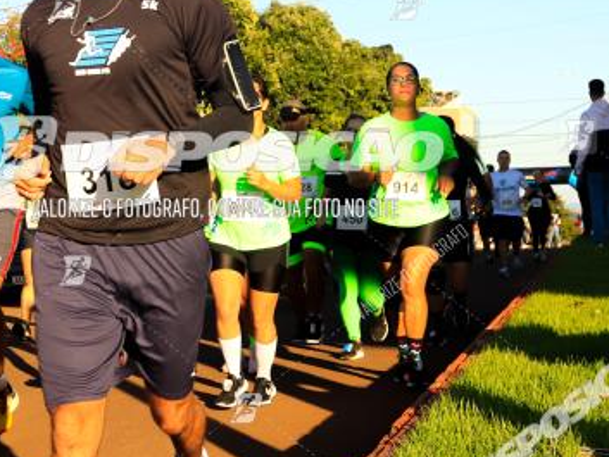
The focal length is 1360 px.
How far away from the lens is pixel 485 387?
25.9ft

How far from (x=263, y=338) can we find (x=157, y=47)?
4952mm

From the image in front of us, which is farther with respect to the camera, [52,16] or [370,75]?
[370,75]

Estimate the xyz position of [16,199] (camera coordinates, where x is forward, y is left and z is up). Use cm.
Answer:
(808, 173, 18)

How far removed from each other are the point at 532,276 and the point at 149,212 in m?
16.0

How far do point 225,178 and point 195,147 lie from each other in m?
4.88

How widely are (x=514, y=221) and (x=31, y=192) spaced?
58.9 ft

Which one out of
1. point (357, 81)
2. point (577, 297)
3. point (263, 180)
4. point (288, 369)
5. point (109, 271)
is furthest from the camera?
point (357, 81)

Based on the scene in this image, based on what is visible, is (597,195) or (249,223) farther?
(597,195)

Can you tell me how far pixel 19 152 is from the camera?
195 inches

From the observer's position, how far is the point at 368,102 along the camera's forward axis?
73576mm

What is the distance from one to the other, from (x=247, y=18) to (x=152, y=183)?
205 ft

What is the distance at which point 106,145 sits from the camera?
177 inches

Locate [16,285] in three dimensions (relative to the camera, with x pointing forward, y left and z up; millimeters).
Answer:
(15974, 3418, -676)

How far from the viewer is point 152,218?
4610mm

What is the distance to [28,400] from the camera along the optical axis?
9322 mm

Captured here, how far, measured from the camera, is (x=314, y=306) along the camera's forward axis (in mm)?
12921

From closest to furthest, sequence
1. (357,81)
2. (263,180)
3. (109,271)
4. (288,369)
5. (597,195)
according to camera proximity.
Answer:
(109,271) < (263,180) < (288,369) < (597,195) < (357,81)

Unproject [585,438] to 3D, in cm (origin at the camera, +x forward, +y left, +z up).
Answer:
(632, -128, -96)

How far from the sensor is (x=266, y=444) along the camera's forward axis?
7760 mm

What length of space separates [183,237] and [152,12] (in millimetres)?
783

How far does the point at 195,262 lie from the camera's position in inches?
188

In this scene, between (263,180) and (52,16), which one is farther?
(263,180)
